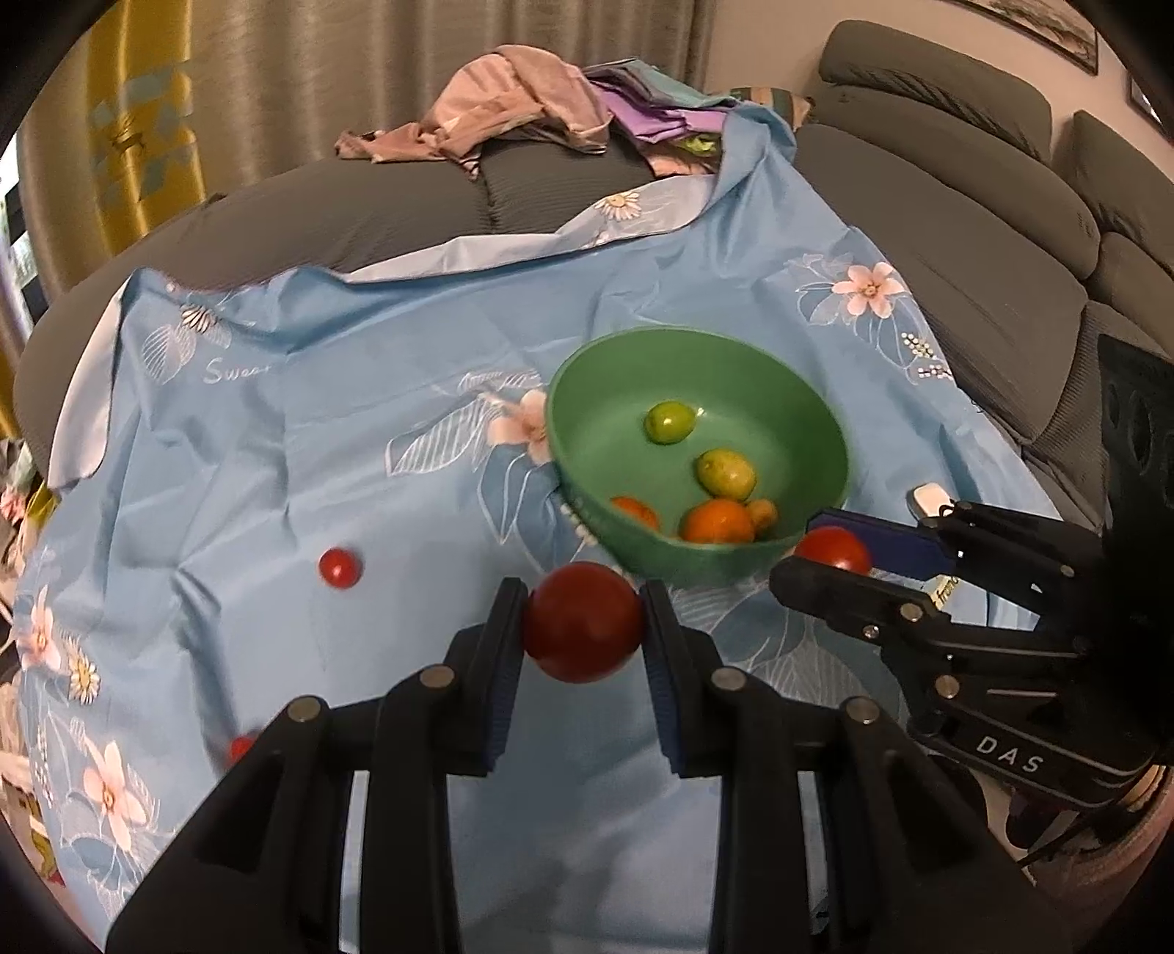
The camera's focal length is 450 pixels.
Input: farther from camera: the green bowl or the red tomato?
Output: the green bowl
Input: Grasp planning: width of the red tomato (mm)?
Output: around 31mm
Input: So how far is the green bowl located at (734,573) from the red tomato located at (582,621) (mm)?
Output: around 174mm
